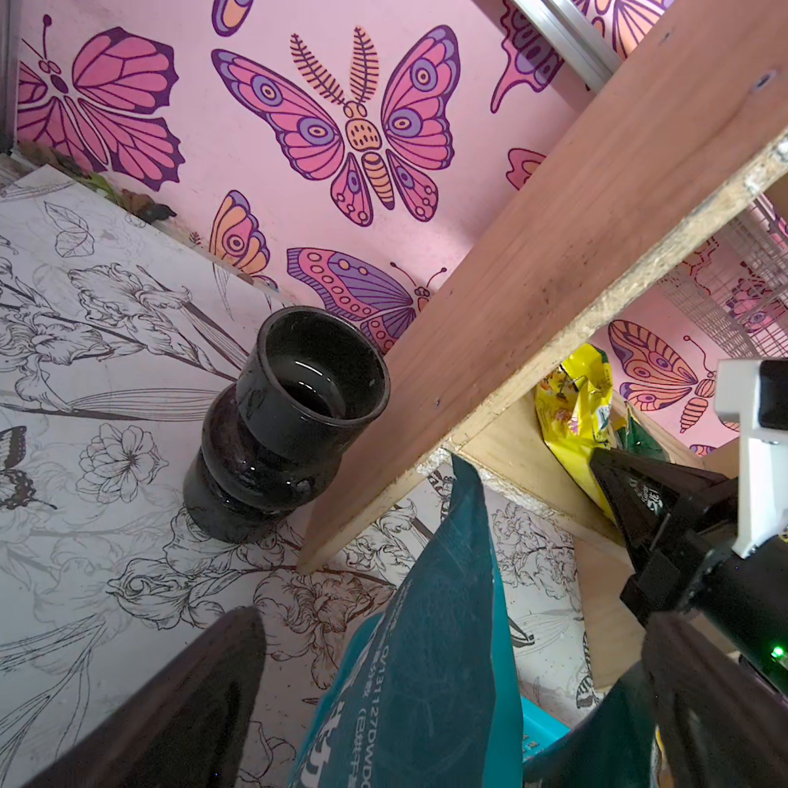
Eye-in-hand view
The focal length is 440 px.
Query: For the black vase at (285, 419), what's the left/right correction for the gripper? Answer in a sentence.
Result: Centering the tool tip on the black vase at (285, 419) calls for a sideways translation of 9.9 centimeters to the left.
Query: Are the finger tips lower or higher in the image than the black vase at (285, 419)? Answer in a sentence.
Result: In the image, the finger tips appear lower than the black vase at (285, 419).
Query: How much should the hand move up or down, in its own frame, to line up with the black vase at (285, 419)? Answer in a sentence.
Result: The TCP, moving up or down in the gripper's own frame to center on the black vase at (285, 419), needs to go 4.5 centimeters down.
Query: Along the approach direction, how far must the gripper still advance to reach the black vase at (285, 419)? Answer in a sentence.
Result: The approach depth from the fingertips to the black vase at (285, 419) is about 16.1 centimeters.
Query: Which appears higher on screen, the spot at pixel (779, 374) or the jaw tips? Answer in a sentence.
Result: The spot at pixel (779, 374) is higher in the picture.
